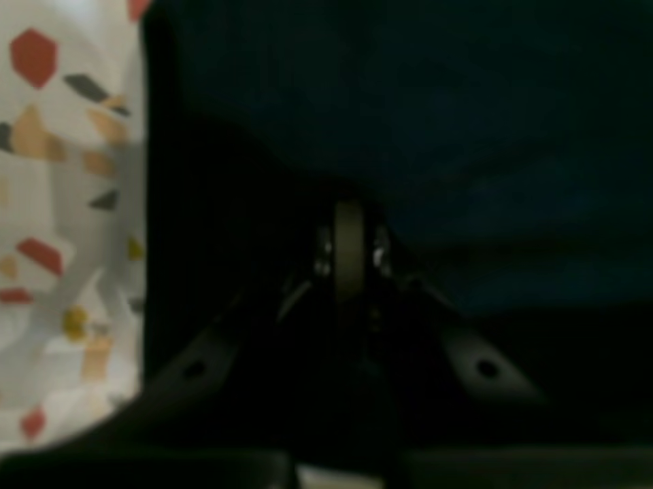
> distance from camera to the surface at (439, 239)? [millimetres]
~125 millimetres
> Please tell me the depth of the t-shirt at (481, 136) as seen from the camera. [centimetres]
~11.6 centimetres
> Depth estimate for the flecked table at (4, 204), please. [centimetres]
~12.0 centimetres
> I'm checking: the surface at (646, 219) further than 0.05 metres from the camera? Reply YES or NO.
YES
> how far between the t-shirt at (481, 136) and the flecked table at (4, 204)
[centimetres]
~15.2 centimetres
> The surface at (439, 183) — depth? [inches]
~4.7 inches
